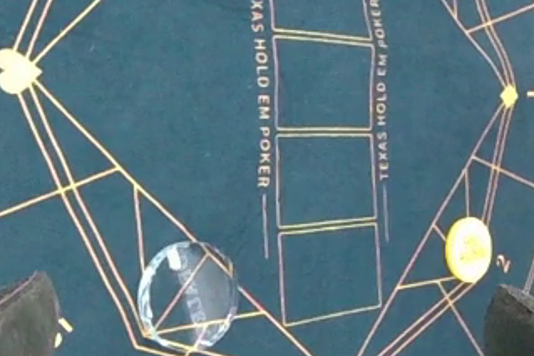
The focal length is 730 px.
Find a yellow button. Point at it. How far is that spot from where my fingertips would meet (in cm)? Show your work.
Where the fingertips would meet: at (263, 284), depth ~ 14.9 cm
Yellow button: at (467, 239), depth ~ 57.2 cm
Forward = object depth - fingertip depth = 57.2 - 14.9 = 42.3 cm
Right of the fingertips ~ 15.5 cm
Down from the fingertips ~ 1.5 cm
Total distance = sqrt(forward**2 + right**2 + down**2) = sqrt(42.3**2 + 15.5**2 + 1.5**2) = 45.1 cm
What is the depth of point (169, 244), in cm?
41.6
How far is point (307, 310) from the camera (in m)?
0.478
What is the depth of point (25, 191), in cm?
36.8
